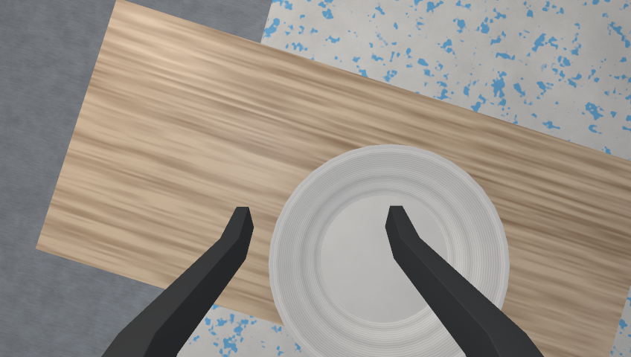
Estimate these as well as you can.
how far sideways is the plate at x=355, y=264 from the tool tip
Right by 32 millimeters

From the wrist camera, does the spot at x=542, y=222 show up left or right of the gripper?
Right

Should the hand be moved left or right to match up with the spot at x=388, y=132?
Right

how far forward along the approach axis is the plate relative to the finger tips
42 millimeters

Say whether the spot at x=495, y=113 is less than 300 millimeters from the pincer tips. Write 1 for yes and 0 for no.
1

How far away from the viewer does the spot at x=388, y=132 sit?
213 millimeters

